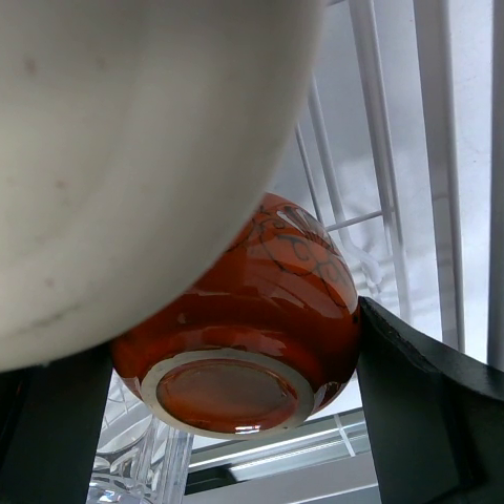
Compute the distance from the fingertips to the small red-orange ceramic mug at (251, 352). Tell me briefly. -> About 4.5cm from the small red-orange ceramic mug.
